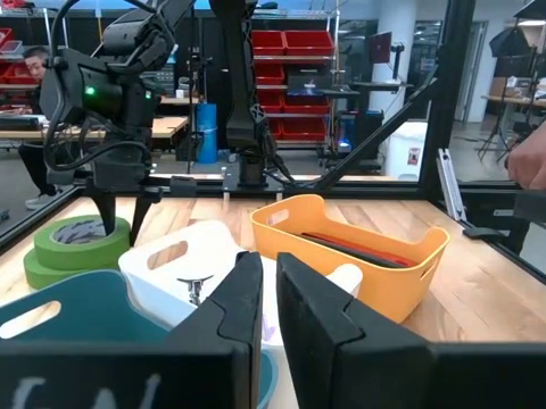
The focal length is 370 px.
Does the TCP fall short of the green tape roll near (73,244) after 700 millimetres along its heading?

nope

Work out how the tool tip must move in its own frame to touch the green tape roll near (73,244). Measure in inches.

The TCP reaches the green tape roll near (73,244) after a tool-frame translation of 8.3 inches left, 5.5 inches down and 12.1 inches forward.

